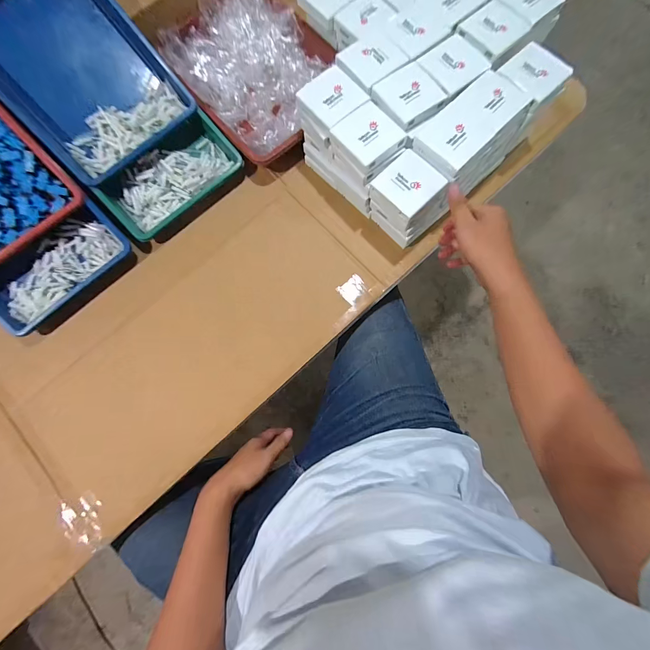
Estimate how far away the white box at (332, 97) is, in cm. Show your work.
Endpoints: (303, 129), (355, 82)
Actual size ≈ 11.1 cm
Size in pixels = √((355 − 303)² + (129 − 82)²) = 70 px
Focal length ≈ 320 px
Distance from the camera = focal length × actual size / size in pixels = 320 × 11.1 / 70 = 50.7 cm
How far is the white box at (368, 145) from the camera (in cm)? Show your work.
Endpoints: (341, 121), (385, 163)
Actual size ≈ 9.4 cm
Size in pixels = √((385 − 341)² + (163 − 121)²) = 61 px
Distance from the camera = focal length × actual size / size in pixels = 320 × 9.4 / 61 = 49.3 cm
